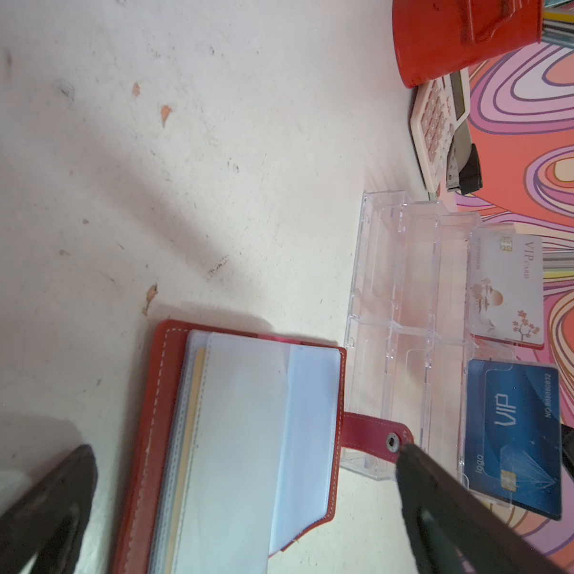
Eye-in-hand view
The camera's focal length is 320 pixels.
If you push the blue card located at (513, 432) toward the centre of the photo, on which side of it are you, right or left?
right
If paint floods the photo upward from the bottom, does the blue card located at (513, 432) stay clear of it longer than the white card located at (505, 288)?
no
